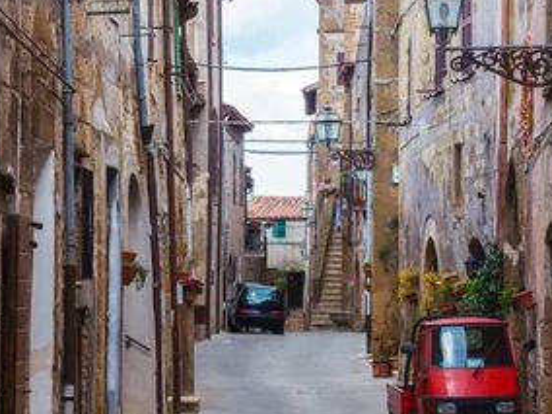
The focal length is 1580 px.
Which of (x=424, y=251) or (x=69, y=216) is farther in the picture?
(x=424, y=251)

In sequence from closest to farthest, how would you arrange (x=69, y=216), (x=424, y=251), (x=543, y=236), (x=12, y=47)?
(x=12, y=47)
(x=69, y=216)
(x=543, y=236)
(x=424, y=251)

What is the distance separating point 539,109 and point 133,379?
21.0ft

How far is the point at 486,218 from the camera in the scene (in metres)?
22.1

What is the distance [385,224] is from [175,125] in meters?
10.6

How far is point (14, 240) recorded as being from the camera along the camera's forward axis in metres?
11.6

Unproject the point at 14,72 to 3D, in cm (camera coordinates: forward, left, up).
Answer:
(1149, 190, 97)

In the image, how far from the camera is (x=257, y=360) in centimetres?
3652

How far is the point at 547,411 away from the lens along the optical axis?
1652 cm

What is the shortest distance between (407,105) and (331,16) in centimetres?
3621

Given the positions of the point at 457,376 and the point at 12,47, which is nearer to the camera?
the point at 12,47

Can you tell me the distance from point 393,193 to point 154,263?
16568 millimetres

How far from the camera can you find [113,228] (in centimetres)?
1755

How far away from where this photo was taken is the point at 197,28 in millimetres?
40239

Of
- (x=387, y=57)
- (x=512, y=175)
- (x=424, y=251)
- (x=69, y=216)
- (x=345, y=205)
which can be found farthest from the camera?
(x=345, y=205)

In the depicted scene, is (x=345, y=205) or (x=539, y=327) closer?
(x=539, y=327)

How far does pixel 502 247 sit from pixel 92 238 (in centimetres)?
665

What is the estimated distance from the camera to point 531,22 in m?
17.3

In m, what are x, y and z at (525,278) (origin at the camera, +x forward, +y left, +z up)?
(18.58, -2.94, -0.85)

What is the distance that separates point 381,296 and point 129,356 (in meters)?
15.2

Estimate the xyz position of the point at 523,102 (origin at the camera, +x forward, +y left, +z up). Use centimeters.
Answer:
(1852, -290, 123)

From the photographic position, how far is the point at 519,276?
19.1 metres

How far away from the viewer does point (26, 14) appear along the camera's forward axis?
12138mm
